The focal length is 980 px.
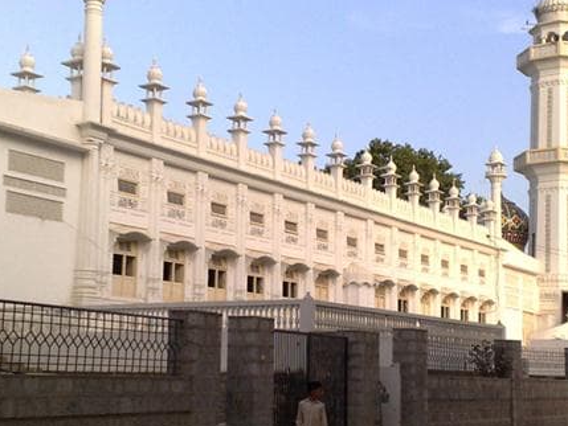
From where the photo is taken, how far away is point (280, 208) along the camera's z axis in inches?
1480

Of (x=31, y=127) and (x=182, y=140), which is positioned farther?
(x=182, y=140)

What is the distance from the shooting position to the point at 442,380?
20.3 m

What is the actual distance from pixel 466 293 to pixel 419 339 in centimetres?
3192

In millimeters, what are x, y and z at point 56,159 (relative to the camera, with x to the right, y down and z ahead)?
(-6688, -1572, 28810)

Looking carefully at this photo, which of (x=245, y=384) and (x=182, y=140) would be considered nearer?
(x=245, y=384)

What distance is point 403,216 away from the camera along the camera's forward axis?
45540 mm

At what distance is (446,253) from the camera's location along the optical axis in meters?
49.8

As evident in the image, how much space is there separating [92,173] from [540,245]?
36.5 m

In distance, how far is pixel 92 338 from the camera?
11885 mm

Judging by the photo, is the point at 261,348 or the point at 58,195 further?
the point at 58,195

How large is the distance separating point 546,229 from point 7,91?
128 feet

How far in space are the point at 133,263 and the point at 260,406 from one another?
16.6m

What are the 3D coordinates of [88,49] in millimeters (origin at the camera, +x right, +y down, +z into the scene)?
(-6004, -5007, 30145)

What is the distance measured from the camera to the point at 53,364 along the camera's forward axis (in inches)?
447

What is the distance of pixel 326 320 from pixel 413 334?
2733mm

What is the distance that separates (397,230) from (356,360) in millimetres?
26712

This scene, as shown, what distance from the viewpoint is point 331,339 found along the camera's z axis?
18720 mm

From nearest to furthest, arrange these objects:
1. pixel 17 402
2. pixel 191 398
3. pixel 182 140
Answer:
pixel 17 402, pixel 191 398, pixel 182 140

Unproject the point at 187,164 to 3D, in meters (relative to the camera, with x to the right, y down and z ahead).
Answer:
(-3.27, -1.63, 33.14)

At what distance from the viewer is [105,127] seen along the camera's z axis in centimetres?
2980

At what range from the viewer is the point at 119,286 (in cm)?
3072

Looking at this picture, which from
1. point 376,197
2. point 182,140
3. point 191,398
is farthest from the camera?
point 376,197
